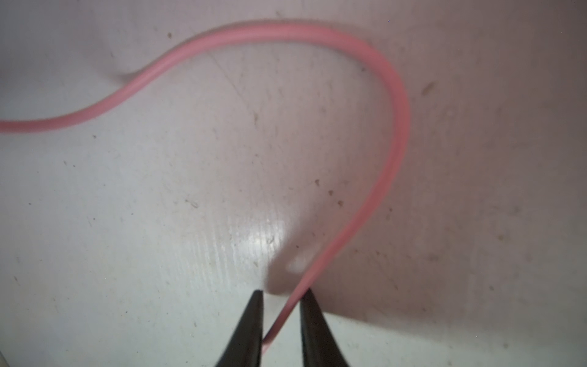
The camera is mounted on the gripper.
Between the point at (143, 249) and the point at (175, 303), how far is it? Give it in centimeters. Close to 3.8 centimeters.
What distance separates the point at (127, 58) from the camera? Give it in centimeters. The point at (127, 58) sits about 9.1 centimeters away.
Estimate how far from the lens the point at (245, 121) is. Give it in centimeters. That's 8.1 centimeters.
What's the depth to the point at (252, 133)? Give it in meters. Its depth is about 0.082 meters.
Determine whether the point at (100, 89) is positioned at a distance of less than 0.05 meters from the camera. No
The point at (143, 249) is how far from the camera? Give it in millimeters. 125 millimeters from the camera.
